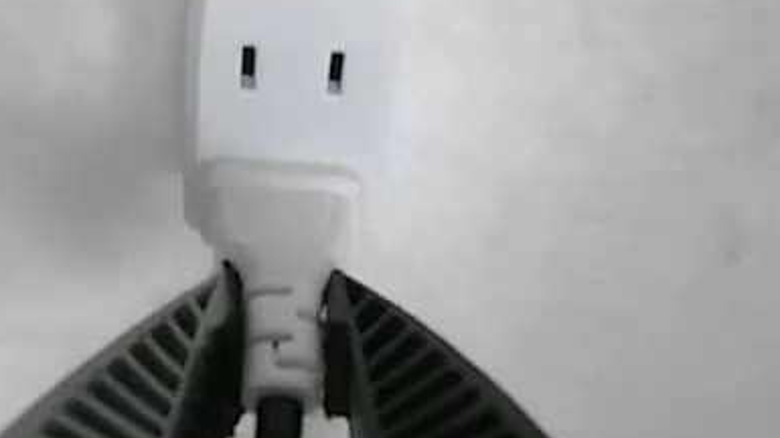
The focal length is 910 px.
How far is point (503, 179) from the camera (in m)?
0.153
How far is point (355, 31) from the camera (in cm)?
12.1
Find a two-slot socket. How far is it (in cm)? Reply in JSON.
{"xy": [248, 51], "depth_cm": 12.2}
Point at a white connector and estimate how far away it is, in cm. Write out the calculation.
Position in the image: (294, 25)
Edge pixels: (189, 127), (387, 135)
Size in the image = sqrt((387 - 189)**2 + (135 - 127)**2) = 198 px
Actual size ~ 2.7 cm
Depth = focal length * actual size / size in the image = 910 * 2.7 / 198 = 12.4 cm
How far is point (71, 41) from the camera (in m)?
0.136
